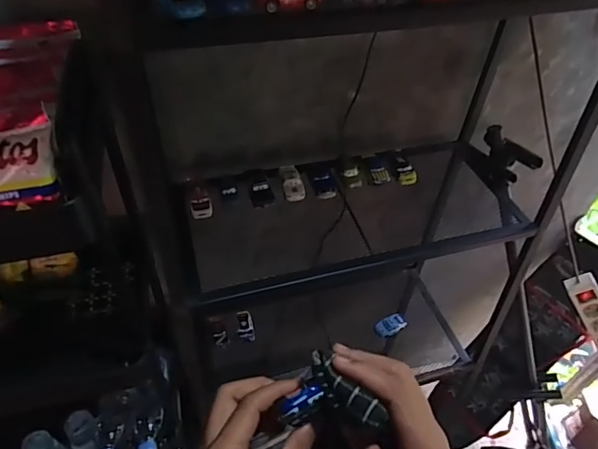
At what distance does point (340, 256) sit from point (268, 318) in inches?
10.89

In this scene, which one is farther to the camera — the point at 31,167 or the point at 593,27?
the point at 593,27

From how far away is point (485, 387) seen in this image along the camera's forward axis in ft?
4.427

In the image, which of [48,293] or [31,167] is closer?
[31,167]

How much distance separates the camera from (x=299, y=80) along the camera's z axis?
0.717m

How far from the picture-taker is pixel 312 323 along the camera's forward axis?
1105 mm

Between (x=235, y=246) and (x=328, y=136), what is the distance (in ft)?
0.956

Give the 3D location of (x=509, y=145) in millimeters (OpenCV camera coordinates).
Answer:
(356, -133, 768)

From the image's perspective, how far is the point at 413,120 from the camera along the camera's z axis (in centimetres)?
82.5

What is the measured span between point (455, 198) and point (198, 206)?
624mm

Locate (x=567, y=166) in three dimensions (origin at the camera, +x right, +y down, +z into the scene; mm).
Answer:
(373, -81, 631)

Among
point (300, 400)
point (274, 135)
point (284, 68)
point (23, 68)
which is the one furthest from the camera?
point (274, 135)

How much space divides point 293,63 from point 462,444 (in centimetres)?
126.5

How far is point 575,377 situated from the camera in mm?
1458

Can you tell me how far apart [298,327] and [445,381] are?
597 mm

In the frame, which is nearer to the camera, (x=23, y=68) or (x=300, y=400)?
(x=300, y=400)

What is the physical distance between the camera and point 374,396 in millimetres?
292

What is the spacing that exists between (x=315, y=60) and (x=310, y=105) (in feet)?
0.255

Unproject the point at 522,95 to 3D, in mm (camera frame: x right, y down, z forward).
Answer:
(407, -235, 828)

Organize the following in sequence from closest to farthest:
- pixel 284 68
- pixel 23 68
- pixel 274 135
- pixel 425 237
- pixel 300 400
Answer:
pixel 300 400 < pixel 23 68 < pixel 284 68 < pixel 274 135 < pixel 425 237

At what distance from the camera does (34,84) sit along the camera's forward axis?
0.453 m

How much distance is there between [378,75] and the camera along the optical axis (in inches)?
29.07

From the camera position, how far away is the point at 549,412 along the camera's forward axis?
1.484m
